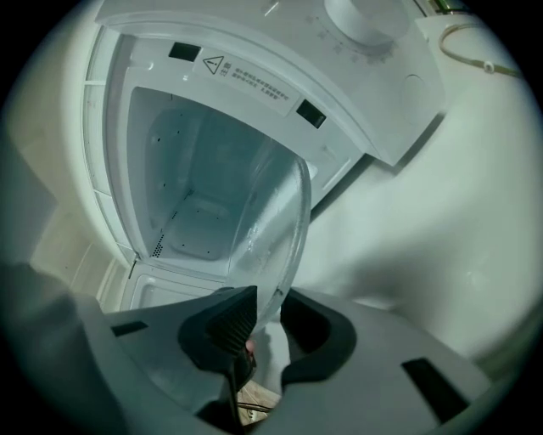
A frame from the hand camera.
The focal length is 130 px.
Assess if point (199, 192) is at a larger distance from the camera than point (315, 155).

yep

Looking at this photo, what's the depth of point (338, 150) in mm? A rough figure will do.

about 101 mm

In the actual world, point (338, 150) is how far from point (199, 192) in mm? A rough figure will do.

about 405 mm

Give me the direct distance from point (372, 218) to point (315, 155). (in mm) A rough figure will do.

about 82 mm

